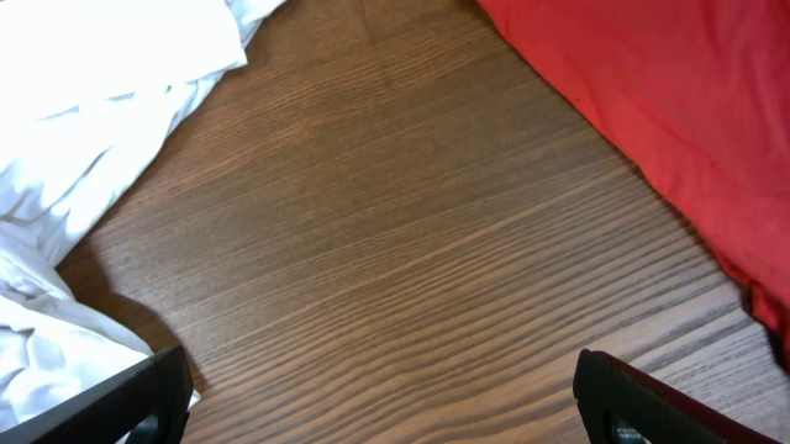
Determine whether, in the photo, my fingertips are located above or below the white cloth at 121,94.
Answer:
below
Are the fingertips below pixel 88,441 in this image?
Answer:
no
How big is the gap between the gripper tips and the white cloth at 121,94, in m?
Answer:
about 0.332 m
